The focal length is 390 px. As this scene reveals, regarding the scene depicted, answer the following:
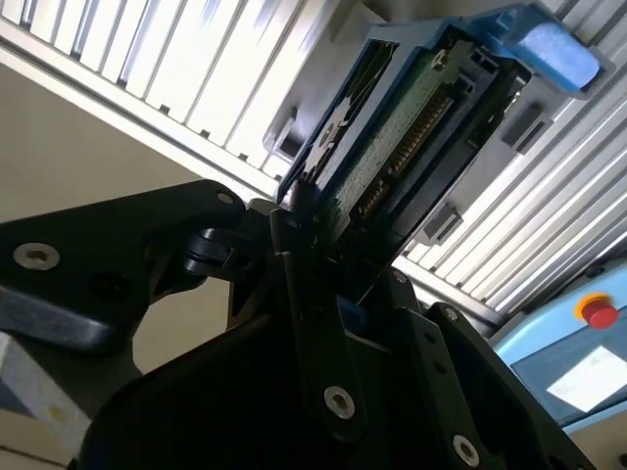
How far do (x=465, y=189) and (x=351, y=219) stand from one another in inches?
11.40

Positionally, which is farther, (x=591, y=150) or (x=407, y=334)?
(x=591, y=150)

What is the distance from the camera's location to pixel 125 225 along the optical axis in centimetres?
8.5

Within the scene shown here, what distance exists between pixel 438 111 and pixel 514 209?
32.9cm

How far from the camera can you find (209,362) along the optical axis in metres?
0.071

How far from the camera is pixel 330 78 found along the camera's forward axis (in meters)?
0.325

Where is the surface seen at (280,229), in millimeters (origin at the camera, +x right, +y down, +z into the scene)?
(-9, -1, 112)

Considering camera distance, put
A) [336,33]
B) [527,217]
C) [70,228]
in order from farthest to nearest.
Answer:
[527,217] → [336,33] → [70,228]

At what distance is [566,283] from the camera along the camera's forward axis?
17.03 inches

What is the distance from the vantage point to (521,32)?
8.8 centimetres

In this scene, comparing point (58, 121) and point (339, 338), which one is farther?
point (58, 121)

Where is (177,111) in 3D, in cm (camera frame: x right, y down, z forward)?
(-12.3, -11.2, 35.7)

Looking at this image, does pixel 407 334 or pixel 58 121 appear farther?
pixel 58 121

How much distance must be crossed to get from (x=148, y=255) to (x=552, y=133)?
377 millimetres

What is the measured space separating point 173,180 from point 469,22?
1.116ft

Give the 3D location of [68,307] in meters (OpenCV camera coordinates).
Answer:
(-0.040, 0.012, 0.062)

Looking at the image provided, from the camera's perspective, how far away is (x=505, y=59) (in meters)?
0.096

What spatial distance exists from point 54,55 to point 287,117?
207 mm

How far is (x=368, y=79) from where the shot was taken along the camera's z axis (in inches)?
6.67

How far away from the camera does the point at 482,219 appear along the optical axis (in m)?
0.395

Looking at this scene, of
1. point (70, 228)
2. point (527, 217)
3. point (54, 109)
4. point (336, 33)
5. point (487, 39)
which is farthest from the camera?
point (527, 217)

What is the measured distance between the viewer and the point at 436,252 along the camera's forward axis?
16.52 inches

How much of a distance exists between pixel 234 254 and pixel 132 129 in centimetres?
31.3
